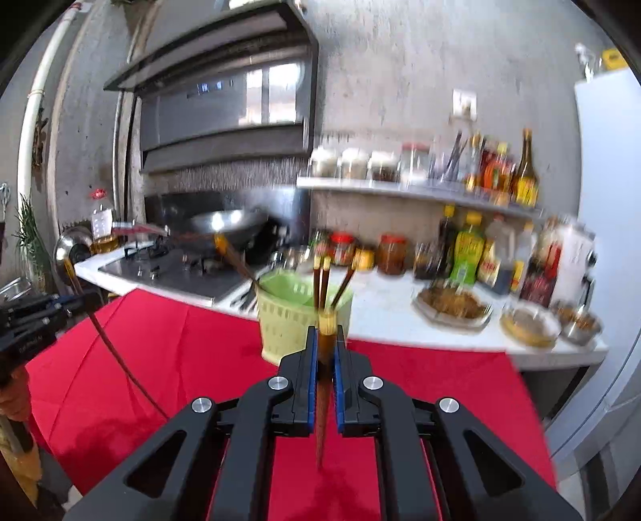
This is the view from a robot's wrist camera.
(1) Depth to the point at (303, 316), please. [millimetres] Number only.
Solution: 335
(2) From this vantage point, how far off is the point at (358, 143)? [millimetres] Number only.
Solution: 740
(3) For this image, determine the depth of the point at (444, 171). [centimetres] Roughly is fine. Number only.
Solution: 63
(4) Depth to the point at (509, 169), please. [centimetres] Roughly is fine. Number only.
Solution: 55
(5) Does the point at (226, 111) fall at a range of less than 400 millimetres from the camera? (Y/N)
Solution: N.
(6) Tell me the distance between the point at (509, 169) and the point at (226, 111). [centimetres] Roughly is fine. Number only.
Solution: 100
